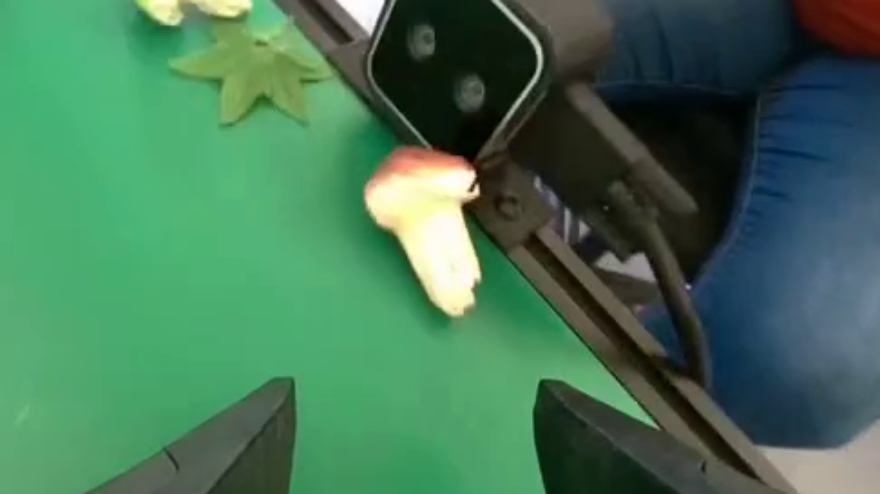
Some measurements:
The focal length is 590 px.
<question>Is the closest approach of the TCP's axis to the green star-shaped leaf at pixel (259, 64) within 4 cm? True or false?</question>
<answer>False</answer>
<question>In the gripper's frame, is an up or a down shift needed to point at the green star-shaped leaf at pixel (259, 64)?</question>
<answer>up</answer>
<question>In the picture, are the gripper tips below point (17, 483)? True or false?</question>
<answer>False</answer>
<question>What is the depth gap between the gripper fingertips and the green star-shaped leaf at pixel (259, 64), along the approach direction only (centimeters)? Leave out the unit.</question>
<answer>8.1</answer>
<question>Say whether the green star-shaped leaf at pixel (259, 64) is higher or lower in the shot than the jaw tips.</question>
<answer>Higher</answer>
